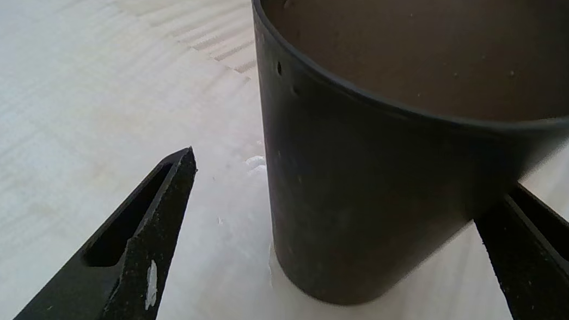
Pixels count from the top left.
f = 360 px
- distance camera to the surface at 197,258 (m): 0.161
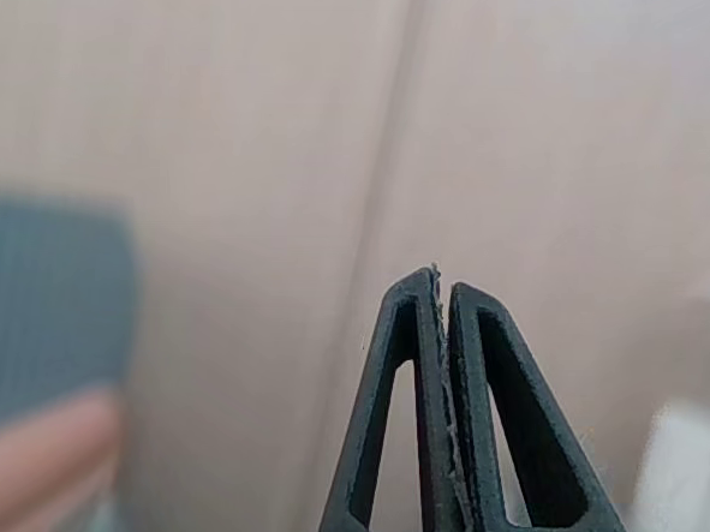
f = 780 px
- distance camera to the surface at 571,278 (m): 1.468
